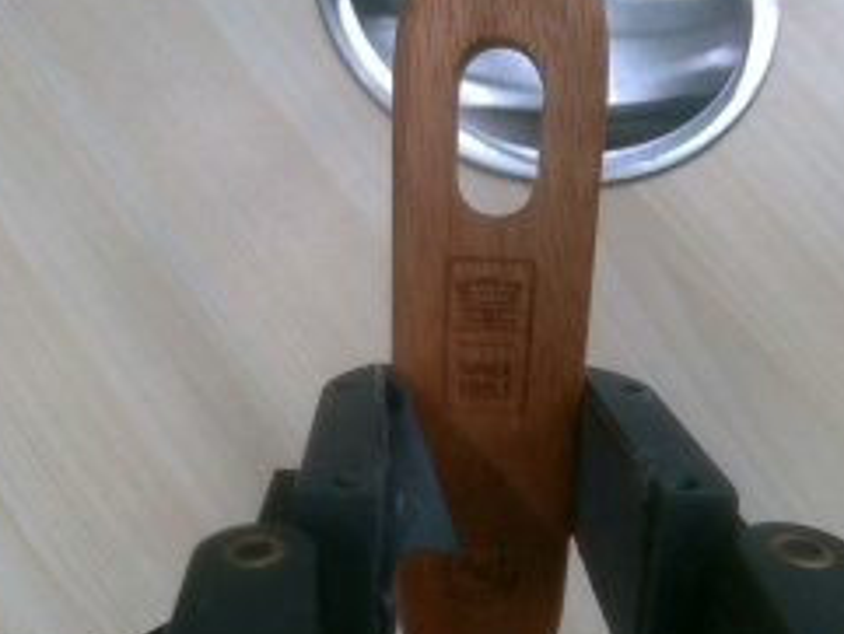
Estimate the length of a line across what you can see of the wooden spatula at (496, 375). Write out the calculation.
Real size: about 2.2 cm
Edge pixels: (402, 372), (584, 379)
Size in the image = sqrt((584 - 402)^2 + (379 - 372)^2) = 182 px
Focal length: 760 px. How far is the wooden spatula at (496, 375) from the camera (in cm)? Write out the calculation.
Depth = focal length * real size / size in the image = 760 * 2.2 / 182 = 9.2 cm
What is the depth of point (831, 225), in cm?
22.9
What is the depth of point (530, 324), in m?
0.091
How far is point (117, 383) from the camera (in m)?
0.194
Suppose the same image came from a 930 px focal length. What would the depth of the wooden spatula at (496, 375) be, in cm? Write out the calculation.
Depth = focal length * real size / size in the image = 930 * 2.2 / 182 = 11.2 cm
